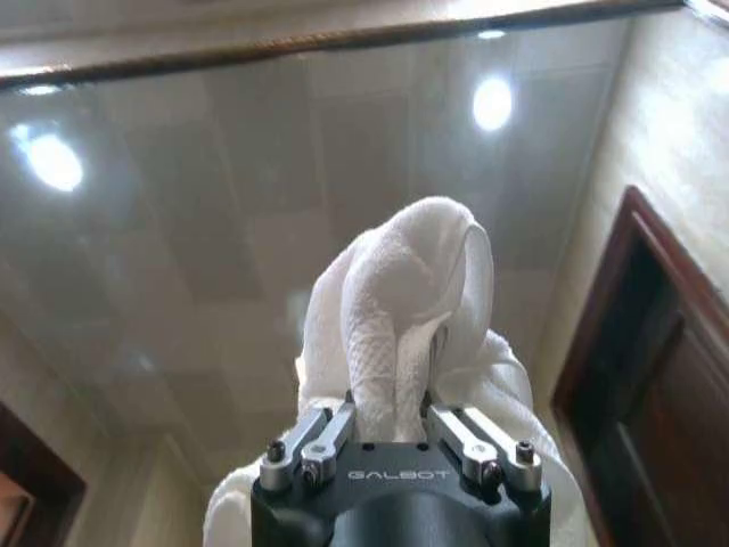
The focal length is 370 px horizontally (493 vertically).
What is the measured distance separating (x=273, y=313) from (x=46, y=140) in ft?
2.58

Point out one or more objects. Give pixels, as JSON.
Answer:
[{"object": "towel", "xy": [399, 308]}]

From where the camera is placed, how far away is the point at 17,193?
113.0 cm

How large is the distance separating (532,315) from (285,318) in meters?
1.00

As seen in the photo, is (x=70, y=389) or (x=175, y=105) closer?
(x=175, y=105)

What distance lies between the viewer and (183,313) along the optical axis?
1.43m

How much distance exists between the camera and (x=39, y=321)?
141.0cm

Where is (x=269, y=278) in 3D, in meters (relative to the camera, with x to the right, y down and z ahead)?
(-0.361, -0.010, 1.350)

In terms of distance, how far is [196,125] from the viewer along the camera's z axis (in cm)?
104.5

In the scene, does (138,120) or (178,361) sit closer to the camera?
(138,120)

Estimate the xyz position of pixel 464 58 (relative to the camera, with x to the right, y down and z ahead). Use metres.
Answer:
(0.258, -0.453, 0.997)

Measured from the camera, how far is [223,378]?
1.64m

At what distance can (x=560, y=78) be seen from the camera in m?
1.04

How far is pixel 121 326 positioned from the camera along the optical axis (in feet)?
4.74

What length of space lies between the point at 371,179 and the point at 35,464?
1.59 metres

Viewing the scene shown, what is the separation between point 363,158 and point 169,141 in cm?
56.7

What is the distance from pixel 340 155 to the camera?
3.661 feet
